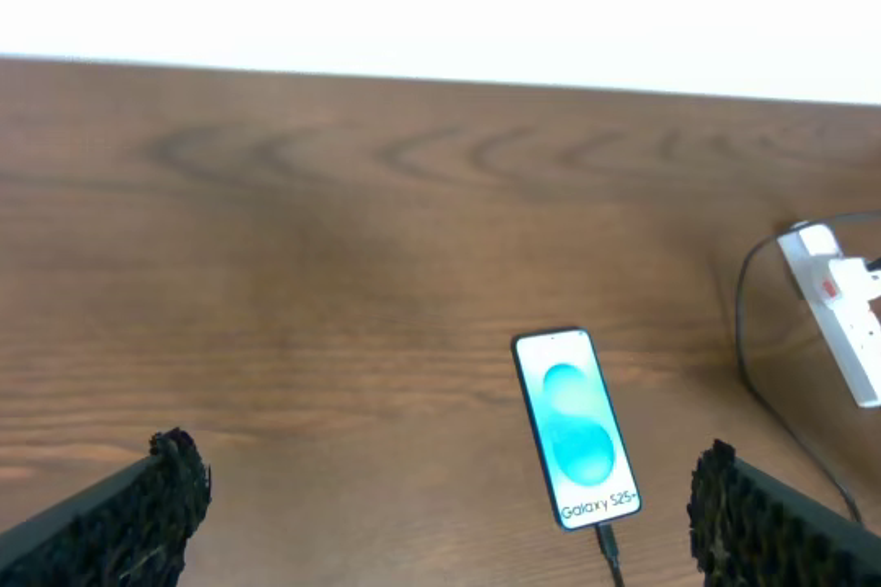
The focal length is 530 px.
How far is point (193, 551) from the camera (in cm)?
34.4
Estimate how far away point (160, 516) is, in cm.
8.8
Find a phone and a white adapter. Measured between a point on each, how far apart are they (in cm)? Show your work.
Phone: pixel (586, 467), depth ≈ 43.0 cm
White adapter: pixel (841, 286), depth ≈ 53.1 cm
Gap in the image plane ≈ 32.2 cm
Depth gap = 53.1 - 43.0 = 10.1 cm
Straight-line distance = √(gap in the image plane² + depth gap²) = √(32.2² + 10.1²) = 33.7 cm
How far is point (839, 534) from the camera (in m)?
0.066
